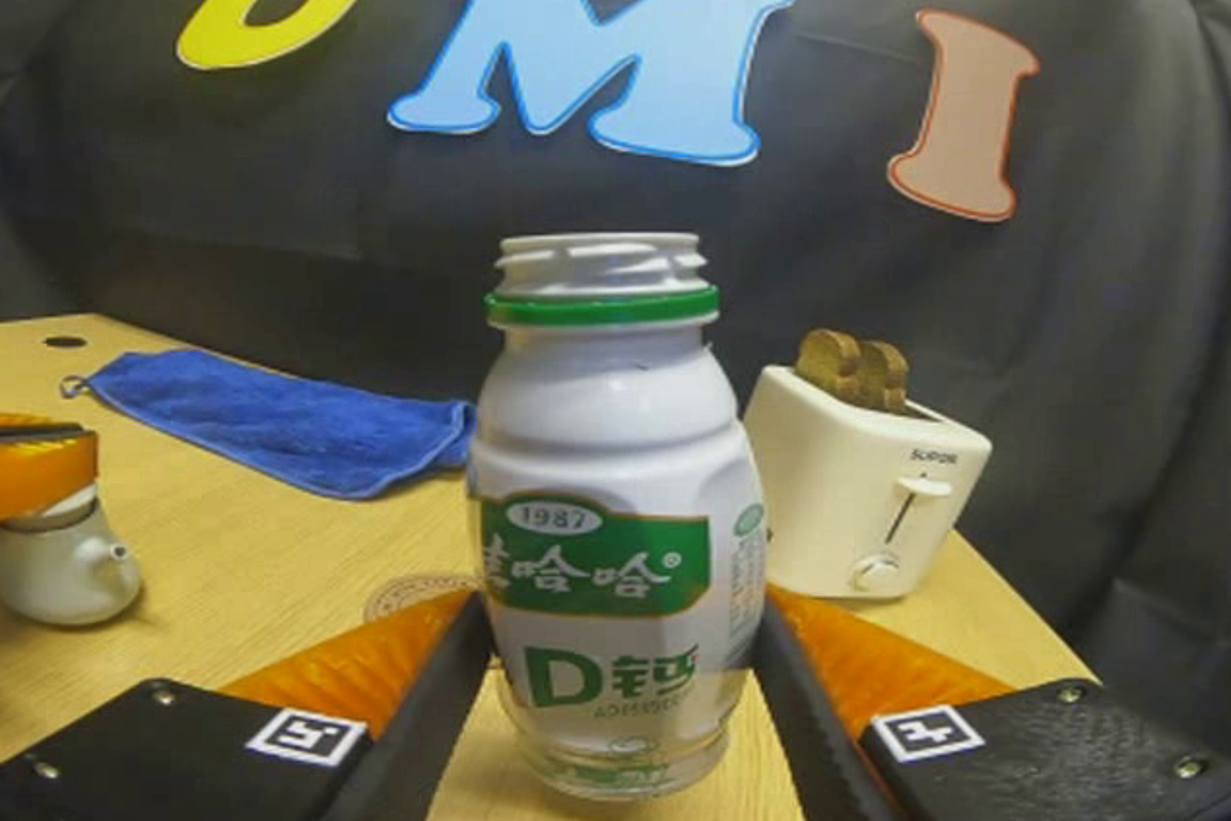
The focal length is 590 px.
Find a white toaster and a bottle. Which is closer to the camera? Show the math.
White toaster: pixel (872, 472), depth: about 30.6 cm
Bottle: pixel (614, 468), depth: about 9.6 cm
Comparison: 9.6 < 30.6
Answer: bottle
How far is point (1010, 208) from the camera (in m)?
0.418
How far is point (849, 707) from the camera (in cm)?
8.1
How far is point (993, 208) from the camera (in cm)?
42.4
